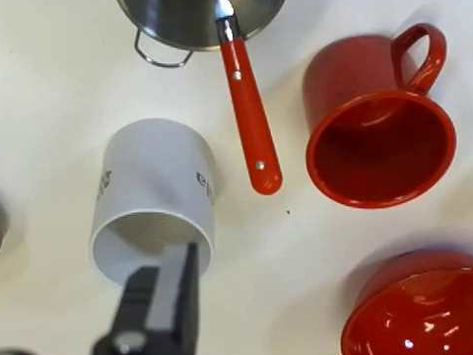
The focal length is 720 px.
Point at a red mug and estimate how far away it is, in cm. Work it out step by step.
Pixel: (380, 139)
Edge pixels: (369, 36), (387, 206)
Span in pixels = √((387 − 369)² + (206 − 36)²) = 171 px
Real span ≈ 11.0 cm
Distance = focal length × real span / span in pixels = 720 × 11.0 / 171 = 46.3 cm
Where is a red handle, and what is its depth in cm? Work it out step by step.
Pixel: (244, 92)
Edge pixels: (231, 41), (270, 195)
Span in pixels = √((270 − 231)² + (195 − 41)²) = 159 px
Real span ≈ 8.4 cm
Distance = focal length × real span / span in pixels = 720 × 8.4 / 159 = 38.0 cm
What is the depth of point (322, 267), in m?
0.617
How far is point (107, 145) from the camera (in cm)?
52.2
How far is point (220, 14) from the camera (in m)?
0.384
